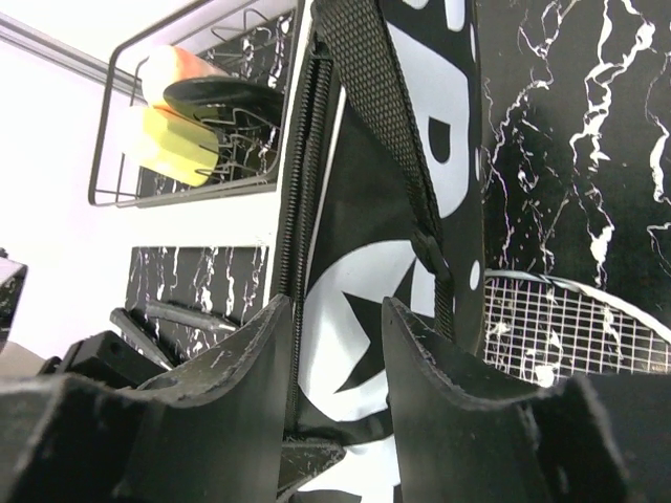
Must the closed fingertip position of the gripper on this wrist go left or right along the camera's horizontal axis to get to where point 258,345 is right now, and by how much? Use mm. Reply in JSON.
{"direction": "left", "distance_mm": 18}

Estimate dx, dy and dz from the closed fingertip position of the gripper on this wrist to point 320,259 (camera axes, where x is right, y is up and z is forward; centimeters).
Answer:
(-0.6, 1.8, 1.4)

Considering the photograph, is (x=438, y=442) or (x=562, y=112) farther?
(x=562, y=112)

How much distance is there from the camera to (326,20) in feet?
0.415

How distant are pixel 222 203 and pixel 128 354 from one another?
0.339 metres

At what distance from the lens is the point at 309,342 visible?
0.173 meters

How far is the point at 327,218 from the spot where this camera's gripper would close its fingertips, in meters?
0.035

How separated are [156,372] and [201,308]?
0.416 metres

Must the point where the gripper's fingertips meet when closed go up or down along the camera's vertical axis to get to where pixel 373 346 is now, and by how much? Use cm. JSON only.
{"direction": "down", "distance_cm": 2.1}

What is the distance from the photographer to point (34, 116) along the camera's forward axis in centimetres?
65.5

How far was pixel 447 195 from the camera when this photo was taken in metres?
0.184

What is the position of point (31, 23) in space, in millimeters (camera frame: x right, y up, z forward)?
(-474, 359, 628)

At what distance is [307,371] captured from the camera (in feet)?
0.582

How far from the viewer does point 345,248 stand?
0.165 metres

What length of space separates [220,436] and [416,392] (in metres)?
0.040

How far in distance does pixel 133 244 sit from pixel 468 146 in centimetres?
69.0

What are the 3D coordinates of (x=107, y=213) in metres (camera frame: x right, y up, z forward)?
(-0.425, 0.078, 0.746)

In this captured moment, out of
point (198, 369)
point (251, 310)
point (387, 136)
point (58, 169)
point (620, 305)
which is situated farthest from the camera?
point (58, 169)

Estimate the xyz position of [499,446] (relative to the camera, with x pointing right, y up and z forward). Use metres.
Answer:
(0.019, -0.023, 0.049)

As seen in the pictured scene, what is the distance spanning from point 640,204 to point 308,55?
0.925 ft

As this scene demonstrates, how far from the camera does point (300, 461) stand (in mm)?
180

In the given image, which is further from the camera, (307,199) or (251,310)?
(251,310)

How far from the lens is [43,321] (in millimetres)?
664

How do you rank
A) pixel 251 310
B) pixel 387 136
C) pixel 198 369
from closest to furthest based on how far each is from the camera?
pixel 198 369, pixel 387 136, pixel 251 310

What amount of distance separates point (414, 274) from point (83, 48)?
0.774 meters

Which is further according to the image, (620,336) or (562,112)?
(562,112)

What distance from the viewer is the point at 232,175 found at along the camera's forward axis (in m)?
0.571
